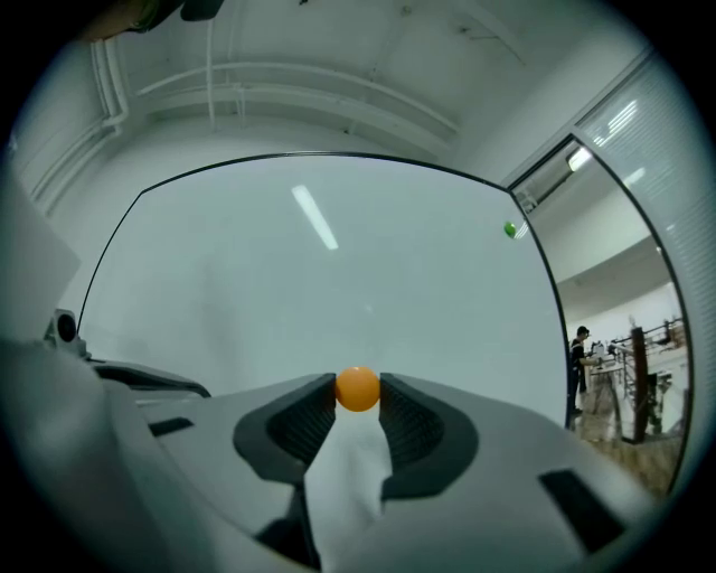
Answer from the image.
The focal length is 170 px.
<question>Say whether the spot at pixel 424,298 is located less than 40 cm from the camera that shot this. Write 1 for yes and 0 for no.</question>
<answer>1</answer>
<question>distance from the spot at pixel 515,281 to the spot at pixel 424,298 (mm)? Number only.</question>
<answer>181</answer>
